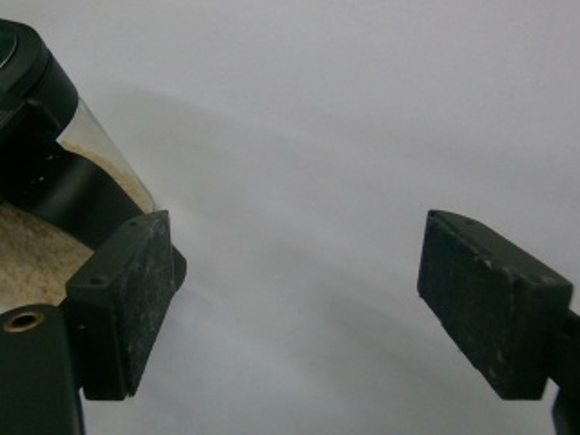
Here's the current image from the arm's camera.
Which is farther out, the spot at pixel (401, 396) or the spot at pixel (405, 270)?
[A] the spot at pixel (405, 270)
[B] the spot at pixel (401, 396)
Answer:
A
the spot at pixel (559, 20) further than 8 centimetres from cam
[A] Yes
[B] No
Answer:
A
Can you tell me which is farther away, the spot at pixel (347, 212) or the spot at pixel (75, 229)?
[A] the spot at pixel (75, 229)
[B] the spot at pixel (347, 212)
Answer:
B
